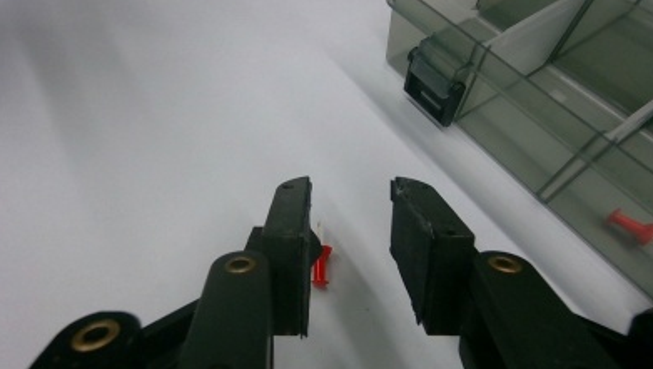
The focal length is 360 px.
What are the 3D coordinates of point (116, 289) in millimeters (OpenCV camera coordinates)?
(-75, 37, 127)

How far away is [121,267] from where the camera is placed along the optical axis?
13.1 cm

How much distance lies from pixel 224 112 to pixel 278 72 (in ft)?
0.11

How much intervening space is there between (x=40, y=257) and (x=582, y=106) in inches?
9.13

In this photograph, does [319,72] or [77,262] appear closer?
[77,262]

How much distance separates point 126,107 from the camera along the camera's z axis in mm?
170

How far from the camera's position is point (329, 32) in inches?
7.60

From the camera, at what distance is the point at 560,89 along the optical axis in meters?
0.17

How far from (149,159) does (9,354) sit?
0.08 meters

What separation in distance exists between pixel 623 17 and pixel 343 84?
0.12 metres

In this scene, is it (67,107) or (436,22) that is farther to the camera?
(67,107)

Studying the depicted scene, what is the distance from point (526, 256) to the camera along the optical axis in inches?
5.11

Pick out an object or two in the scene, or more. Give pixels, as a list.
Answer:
- red pushpin [323,264]

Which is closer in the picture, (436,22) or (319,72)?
(436,22)

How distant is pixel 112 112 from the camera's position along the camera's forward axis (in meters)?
0.17

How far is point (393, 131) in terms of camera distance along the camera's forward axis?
0.523 feet

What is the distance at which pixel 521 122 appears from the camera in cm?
12.6

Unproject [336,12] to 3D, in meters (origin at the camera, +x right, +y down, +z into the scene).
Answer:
(0.006, -0.095, 0.201)
